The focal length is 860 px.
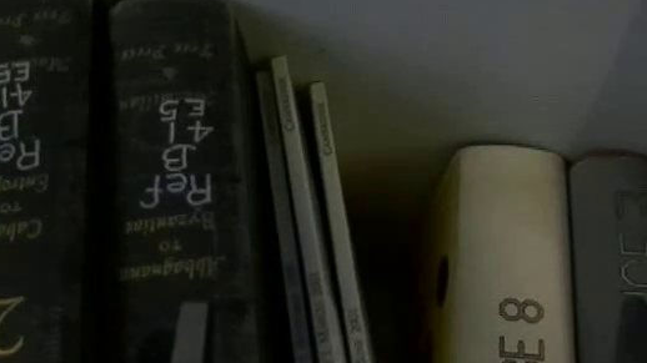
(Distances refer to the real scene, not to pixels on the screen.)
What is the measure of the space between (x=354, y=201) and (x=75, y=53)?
0.162 meters

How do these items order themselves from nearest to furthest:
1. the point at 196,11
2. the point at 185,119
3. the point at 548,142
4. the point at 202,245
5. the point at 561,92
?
the point at 202,245 < the point at 185,119 < the point at 196,11 < the point at 561,92 < the point at 548,142

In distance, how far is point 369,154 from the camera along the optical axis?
0.357 metres

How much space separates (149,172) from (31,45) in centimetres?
5.9

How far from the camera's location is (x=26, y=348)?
218mm

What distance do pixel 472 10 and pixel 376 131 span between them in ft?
0.263

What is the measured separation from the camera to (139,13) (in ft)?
0.921

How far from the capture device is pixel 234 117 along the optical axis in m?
0.264

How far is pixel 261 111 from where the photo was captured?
311 mm

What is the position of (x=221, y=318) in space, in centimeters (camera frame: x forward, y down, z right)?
(22.9, 3.7, -2.8)

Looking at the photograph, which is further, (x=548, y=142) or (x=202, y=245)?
(x=548, y=142)

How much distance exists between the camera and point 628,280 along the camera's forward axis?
304 millimetres

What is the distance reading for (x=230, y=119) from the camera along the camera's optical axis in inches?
10.38

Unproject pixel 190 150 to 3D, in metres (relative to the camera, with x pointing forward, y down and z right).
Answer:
(0.255, -0.009, -0.040)

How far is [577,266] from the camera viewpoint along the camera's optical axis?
314 millimetres

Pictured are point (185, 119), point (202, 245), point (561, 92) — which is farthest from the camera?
point (561, 92)

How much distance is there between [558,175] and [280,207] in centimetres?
11.1

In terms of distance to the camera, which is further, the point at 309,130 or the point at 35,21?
the point at 309,130

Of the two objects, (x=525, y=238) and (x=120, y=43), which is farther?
(x=525, y=238)

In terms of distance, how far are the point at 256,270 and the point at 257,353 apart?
27mm

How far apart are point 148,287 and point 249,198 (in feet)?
0.132

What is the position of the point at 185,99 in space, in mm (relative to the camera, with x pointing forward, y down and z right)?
(264, -25, -43)

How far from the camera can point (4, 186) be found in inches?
9.57
